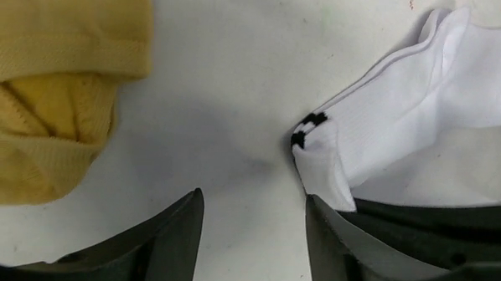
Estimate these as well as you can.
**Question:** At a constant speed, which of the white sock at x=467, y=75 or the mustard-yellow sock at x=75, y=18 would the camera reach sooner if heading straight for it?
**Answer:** the mustard-yellow sock

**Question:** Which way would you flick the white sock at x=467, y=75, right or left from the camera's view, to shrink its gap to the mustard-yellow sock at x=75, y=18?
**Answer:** left

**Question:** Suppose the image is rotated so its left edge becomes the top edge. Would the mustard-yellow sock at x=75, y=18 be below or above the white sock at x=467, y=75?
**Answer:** above

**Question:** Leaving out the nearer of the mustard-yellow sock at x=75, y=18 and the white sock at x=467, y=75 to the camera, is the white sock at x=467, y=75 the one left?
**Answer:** yes

